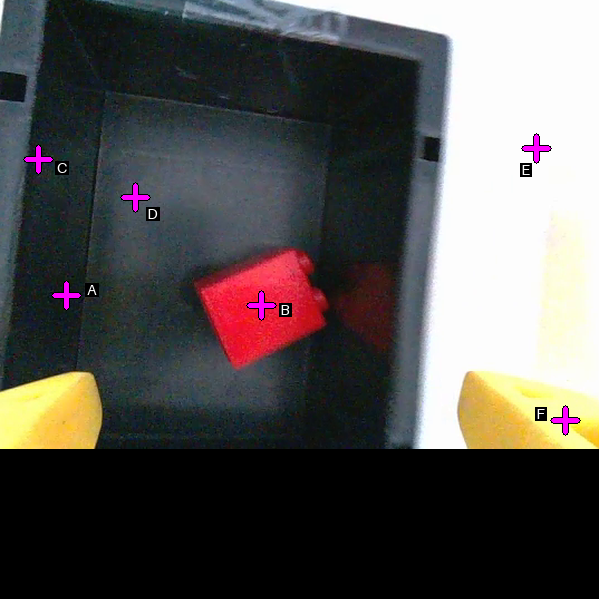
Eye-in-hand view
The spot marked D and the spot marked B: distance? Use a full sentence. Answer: From the spot marked D to the spot marked B it is 2.8 inches.
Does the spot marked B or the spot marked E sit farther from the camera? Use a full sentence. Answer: Of the spot marked B and the spot marked E, the one sitting further away is the spot marked E.
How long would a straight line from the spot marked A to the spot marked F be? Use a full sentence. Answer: The straight-line distance between the spot marked A and the spot marked F is 5.7 inches.
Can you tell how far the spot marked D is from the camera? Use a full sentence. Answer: The depth of the spot marked D is 7.0 inches.
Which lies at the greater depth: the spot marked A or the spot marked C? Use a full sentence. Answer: Of the spot marked A and the spot marked C, the more remote from the camera is the spot marked A.
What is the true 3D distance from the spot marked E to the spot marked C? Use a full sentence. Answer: Taking depth into account, the spot marked E and the spot marked C are 9.0 inches apart.
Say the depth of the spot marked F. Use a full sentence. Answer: The camera is separated from the spot marked F by 2.8 inches.
